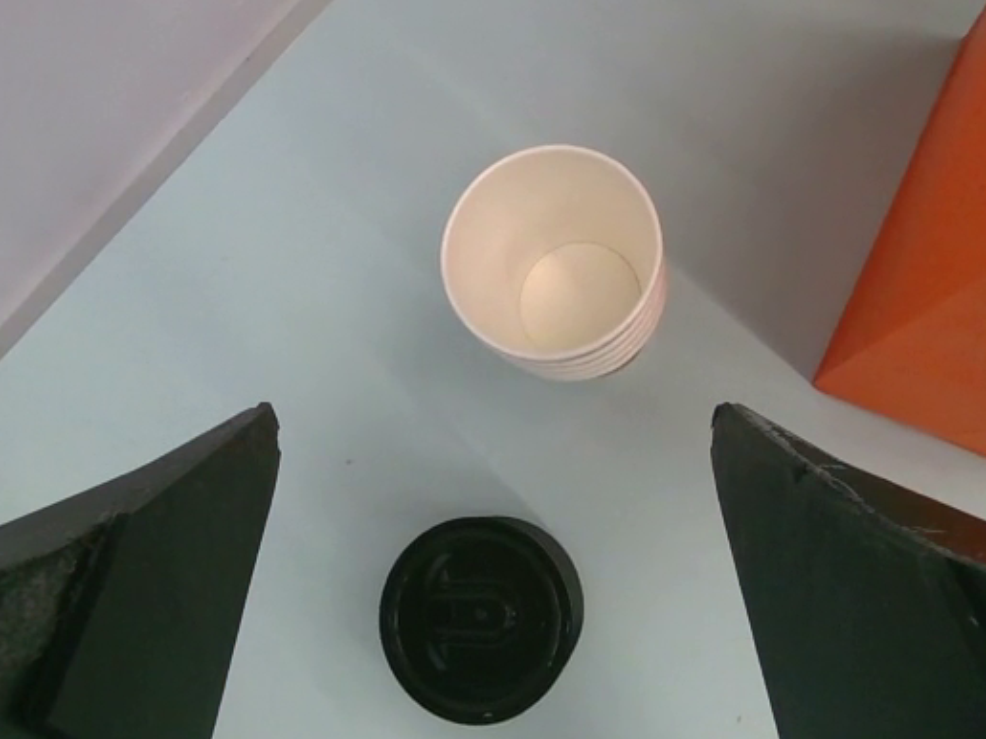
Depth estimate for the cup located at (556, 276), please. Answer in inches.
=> 15.0 inches
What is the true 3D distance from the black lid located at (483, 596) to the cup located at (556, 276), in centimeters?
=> 15.9 centimeters
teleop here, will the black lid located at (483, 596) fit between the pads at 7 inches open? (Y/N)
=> Y
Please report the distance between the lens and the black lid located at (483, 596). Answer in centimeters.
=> 35.0 centimeters
